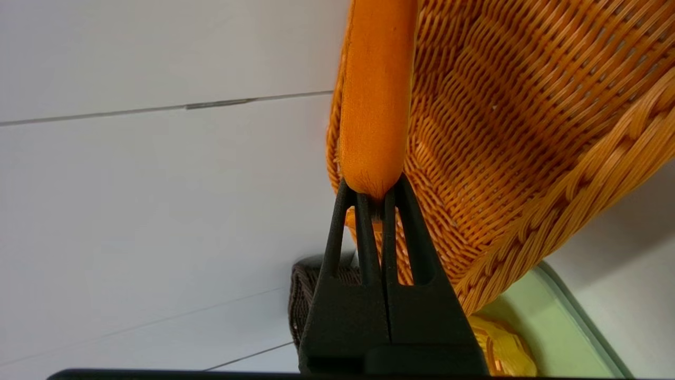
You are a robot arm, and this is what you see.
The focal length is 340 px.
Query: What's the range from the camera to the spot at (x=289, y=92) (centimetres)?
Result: roughly 28.6 cm
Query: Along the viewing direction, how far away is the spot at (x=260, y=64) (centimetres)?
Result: roughly 25.8 cm
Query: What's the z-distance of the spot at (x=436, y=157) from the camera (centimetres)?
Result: roughly 26.9 cm
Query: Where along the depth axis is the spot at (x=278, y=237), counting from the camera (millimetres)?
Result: roughly 460 mm
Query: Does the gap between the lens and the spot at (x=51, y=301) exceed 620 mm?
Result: no
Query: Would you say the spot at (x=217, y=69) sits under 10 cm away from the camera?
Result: no
